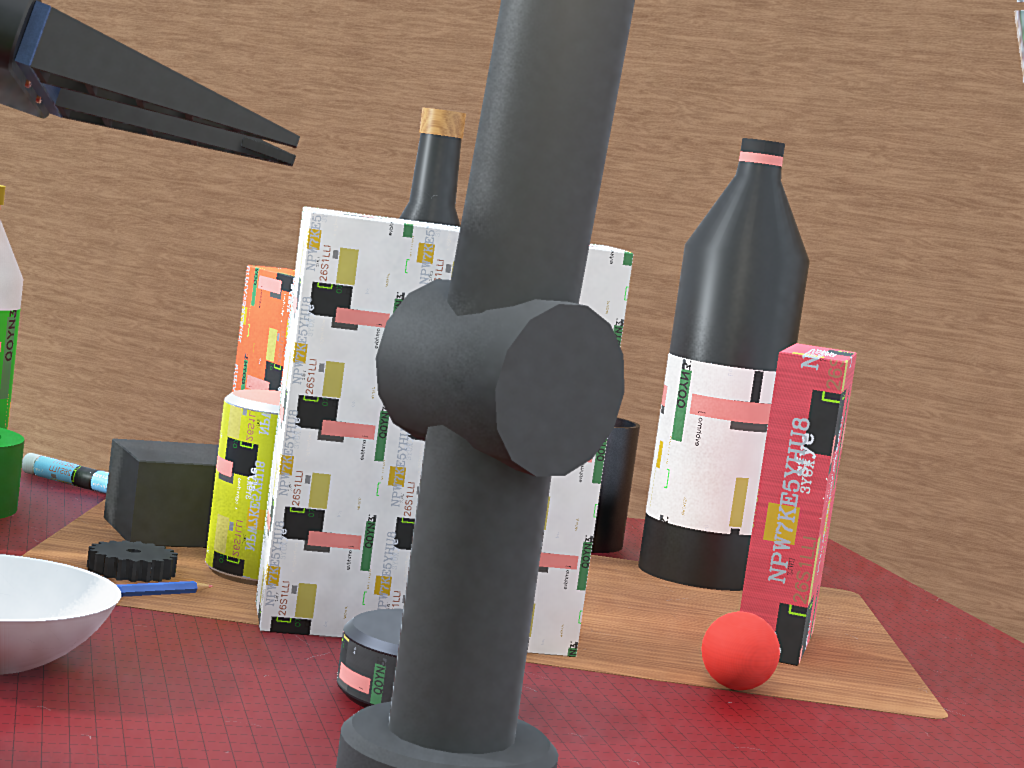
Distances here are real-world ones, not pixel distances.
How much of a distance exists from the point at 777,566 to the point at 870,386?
335.6cm

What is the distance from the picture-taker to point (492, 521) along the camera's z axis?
2.247 ft

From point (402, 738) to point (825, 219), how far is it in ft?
12.433

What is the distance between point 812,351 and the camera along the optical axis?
1.067m

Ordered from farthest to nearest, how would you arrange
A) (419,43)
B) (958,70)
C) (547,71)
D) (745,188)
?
(419,43), (958,70), (745,188), (547,71)

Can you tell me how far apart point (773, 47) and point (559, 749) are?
3.781 m

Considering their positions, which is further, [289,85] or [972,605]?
[289,85]

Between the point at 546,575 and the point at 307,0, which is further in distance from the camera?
the point at 307,0

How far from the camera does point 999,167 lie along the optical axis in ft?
13.596

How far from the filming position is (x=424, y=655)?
0.695 metres

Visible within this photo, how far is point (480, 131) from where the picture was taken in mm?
689

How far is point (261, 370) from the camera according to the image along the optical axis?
4.197 ft

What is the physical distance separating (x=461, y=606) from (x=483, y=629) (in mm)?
13

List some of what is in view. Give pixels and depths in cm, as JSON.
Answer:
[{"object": "ball", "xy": [740, 651], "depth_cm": 95.2}]

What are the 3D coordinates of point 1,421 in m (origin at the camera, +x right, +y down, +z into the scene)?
(-0.359, 0.026, 1.242)

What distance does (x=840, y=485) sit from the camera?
436.3 cm

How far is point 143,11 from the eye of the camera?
5.441 m

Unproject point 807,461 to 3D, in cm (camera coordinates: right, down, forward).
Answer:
(17.3, 4.5, 103.2)
